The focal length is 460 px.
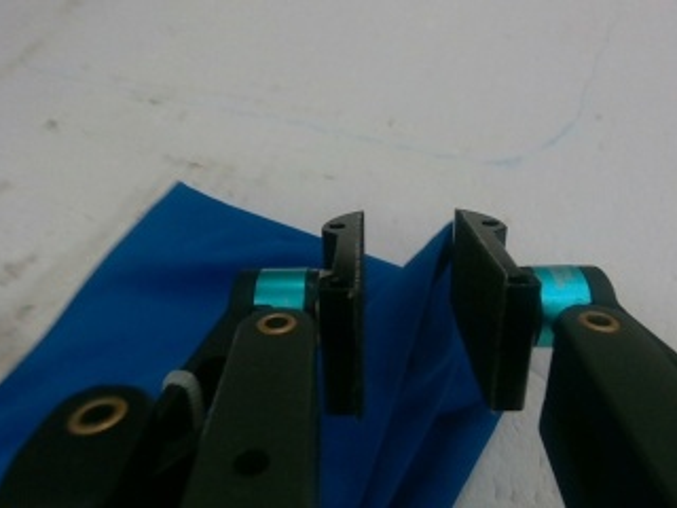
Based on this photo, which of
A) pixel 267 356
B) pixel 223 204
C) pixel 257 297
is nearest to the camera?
pixel 267 356

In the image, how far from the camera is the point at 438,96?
21.1 cm

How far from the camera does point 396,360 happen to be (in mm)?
128

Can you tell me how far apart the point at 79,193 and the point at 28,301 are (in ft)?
0.21

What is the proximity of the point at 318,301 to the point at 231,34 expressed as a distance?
269mm

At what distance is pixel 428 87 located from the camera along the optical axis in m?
0.22

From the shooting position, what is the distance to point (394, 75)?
0.750 feet

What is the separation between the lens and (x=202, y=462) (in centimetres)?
4.9

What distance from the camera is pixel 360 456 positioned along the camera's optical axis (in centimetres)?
12.8

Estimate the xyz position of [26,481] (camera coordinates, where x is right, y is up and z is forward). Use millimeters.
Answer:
(-32, -23, 49)

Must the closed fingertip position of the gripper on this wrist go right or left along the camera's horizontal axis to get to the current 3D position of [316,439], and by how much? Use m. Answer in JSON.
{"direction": "left", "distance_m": 0.018}

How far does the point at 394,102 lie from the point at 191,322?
0.441 ft

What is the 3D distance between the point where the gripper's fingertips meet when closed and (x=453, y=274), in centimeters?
1.5

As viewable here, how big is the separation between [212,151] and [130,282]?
0.256 ft

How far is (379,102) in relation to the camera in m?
0.22

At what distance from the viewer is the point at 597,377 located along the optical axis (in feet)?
0.19

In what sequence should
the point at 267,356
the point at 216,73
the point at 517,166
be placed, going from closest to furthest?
the point at 267,356 → the point at 517,166 → the point at 216,73

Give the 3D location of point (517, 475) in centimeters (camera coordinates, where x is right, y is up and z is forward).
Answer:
(4.9, -6.1, 12.3)

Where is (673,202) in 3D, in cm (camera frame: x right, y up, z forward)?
(11.5, 1.8, 15.0)

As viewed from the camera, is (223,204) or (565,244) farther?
(223,204)

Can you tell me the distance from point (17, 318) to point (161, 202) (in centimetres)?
8.2

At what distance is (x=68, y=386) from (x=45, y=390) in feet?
0.04

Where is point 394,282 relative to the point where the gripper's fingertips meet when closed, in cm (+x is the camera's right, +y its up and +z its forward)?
(0.4, -0.3, 3.9)

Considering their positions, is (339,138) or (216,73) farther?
(216,73)

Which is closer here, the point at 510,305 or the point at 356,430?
the point at 510,305

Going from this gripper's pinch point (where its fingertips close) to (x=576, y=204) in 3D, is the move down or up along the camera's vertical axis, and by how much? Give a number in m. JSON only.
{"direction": "up", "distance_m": 0.024}

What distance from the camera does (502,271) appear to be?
0.08 meters
